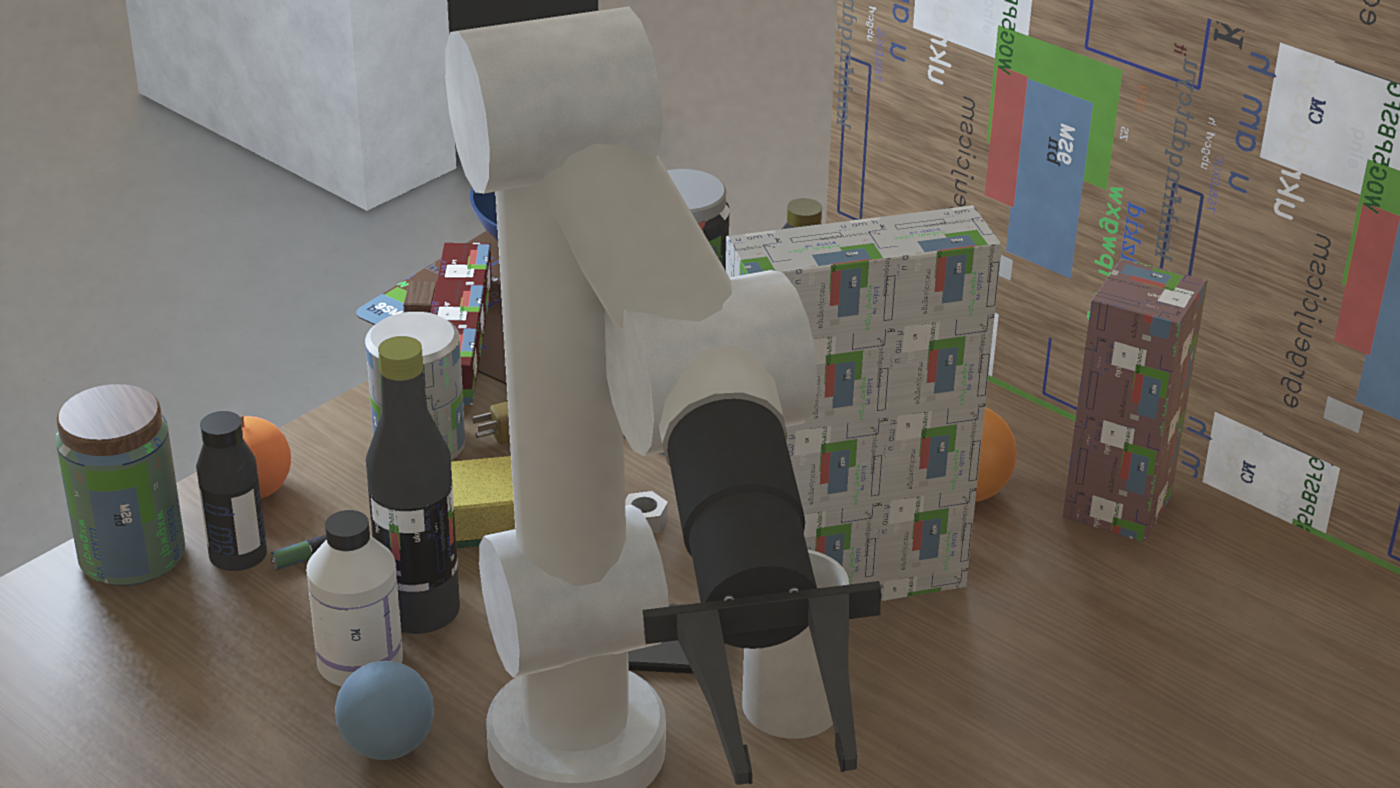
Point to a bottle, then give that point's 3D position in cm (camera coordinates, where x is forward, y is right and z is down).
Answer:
(353,599), at (153.3, -23.9, 14.2)

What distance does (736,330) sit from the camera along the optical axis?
1265 mm

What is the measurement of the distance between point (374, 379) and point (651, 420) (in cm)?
54.7

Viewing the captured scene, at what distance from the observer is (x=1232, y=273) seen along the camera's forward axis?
6.677 feet

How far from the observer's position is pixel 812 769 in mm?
1517

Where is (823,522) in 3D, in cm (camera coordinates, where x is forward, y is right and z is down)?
(160.6, 8.9, 9.3)

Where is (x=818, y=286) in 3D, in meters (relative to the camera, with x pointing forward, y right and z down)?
(1.489, 0.079, -0.072)

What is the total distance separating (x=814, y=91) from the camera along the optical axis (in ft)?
12.428

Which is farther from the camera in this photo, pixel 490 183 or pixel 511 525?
pixel 511 525

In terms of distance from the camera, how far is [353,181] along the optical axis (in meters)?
3.415

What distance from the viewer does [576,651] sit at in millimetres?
1416

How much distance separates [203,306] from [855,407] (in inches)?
72.54

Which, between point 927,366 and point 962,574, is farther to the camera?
point 962,574

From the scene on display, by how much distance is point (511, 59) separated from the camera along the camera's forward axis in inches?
47.85

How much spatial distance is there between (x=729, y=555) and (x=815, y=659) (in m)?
0.378

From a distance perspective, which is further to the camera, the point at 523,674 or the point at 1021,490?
the point at 1021,490

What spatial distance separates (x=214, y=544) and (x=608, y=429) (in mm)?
455

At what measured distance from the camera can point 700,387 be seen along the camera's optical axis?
123.7 cm
